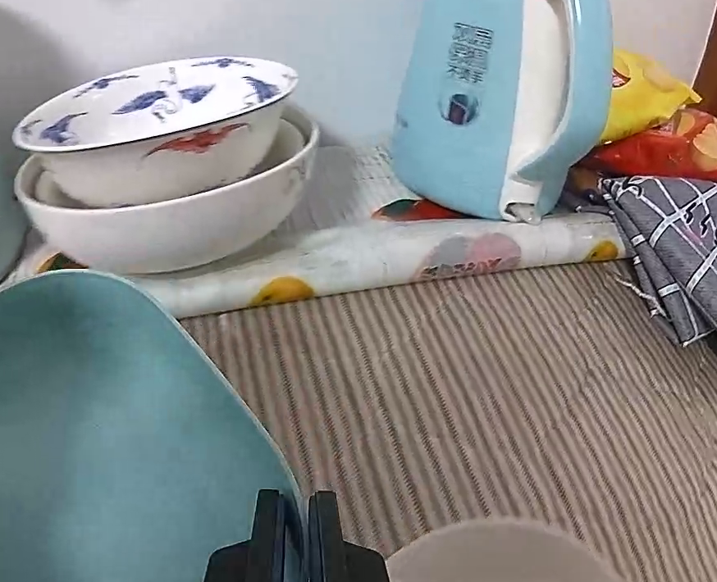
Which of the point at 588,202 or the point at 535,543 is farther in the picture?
the point at 588,202

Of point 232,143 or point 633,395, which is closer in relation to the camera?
point 232,143

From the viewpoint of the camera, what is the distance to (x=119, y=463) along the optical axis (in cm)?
14.3

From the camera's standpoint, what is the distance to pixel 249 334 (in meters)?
0.28

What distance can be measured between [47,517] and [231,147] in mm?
198

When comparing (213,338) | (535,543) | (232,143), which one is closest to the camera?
(535,543)

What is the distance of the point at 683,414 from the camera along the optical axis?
0.28 m

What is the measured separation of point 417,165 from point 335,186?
68 millimetres

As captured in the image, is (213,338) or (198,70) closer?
(213,338)

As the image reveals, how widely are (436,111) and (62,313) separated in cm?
28.5

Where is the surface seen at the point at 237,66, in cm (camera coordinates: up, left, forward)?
(17.0, 8.4, 34.3)

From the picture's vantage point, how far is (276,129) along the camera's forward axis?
11.59 inches

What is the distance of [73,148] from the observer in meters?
0.21

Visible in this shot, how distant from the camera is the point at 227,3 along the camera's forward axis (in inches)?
13.37

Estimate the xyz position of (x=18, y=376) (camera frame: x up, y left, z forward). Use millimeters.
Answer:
(-26, 115, 142)

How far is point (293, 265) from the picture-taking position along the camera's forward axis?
0.29 m

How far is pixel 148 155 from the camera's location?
23.0cm

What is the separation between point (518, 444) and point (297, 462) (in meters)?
0.12

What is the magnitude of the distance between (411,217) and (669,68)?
1.523 ft

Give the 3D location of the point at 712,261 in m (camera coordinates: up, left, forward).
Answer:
(0.036, -0.277, 0.324)

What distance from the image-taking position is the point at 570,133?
0.903 ft

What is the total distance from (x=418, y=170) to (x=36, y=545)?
34.7 cm

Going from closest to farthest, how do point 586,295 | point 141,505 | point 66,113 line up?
point 141,505
point 66,113
point 586,295
